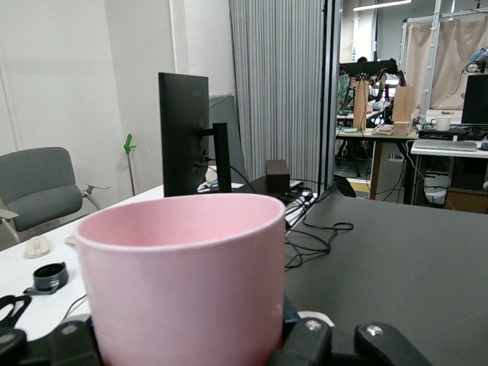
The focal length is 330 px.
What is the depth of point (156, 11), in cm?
215.6
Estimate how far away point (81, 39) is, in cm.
226.2
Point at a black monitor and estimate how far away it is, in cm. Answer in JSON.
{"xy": [184, 133], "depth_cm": 80.0}
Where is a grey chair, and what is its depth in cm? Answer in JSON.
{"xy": [34, 188], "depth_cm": 189.8}
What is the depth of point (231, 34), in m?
2.497
